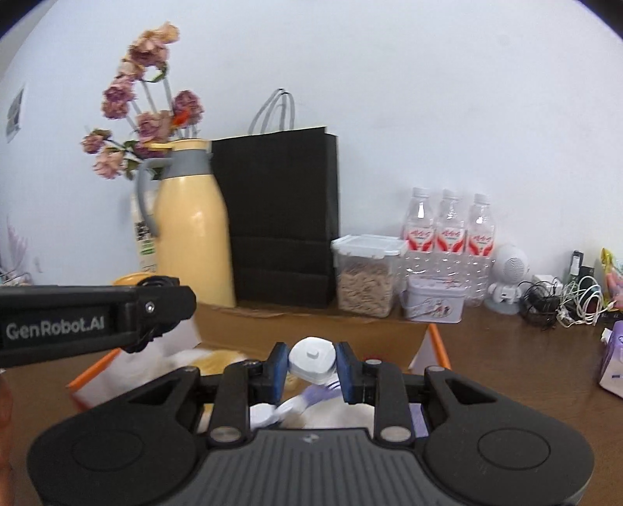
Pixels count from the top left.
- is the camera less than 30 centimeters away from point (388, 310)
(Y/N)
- N
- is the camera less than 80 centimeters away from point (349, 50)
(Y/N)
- Y
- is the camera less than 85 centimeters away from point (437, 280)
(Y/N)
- Y
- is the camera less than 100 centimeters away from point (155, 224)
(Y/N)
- Y
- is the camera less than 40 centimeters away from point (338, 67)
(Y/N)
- N
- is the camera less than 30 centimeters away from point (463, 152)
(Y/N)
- N
